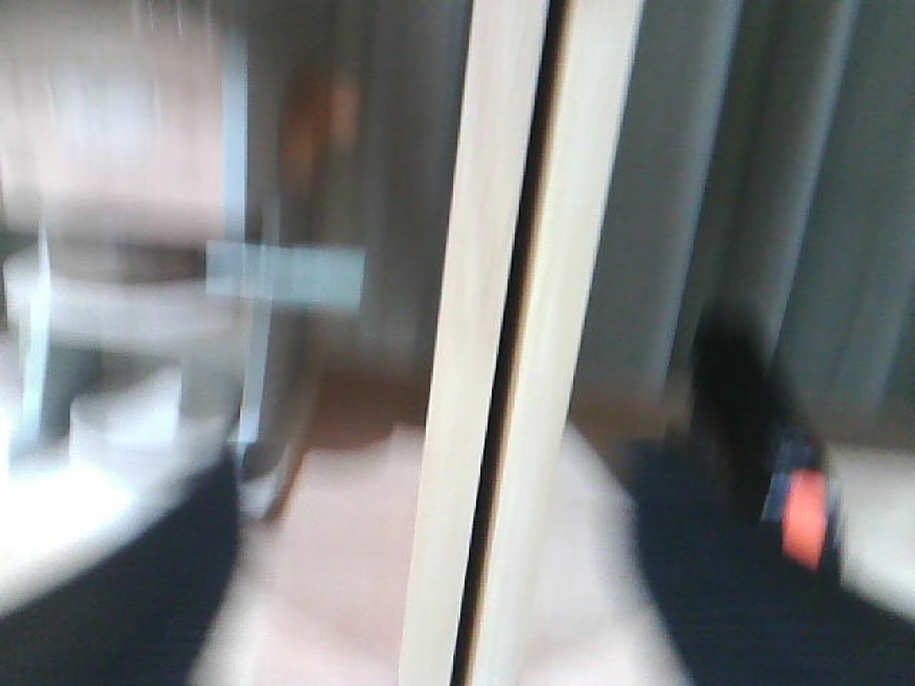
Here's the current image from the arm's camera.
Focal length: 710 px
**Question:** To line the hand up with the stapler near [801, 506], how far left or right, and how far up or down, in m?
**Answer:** right: 0.157 metres / down: 0.120 metres

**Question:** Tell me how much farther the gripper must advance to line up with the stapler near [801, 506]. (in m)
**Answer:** 0.151 metres

